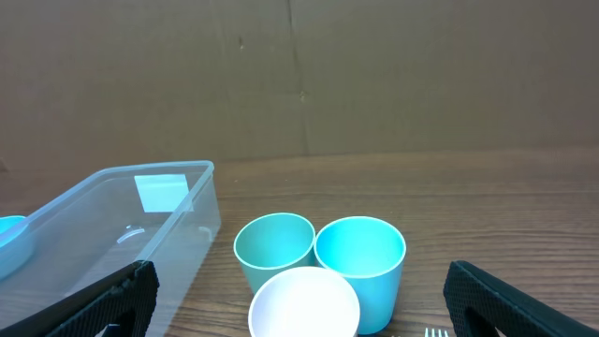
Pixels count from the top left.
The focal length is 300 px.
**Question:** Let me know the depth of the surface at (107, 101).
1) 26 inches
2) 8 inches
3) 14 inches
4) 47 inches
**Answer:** 1)

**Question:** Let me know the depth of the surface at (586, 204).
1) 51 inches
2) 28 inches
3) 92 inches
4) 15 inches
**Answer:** 4)

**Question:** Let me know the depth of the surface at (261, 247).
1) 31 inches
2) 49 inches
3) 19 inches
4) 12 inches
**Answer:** 4)

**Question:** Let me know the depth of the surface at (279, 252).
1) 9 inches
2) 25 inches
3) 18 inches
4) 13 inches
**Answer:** 4)

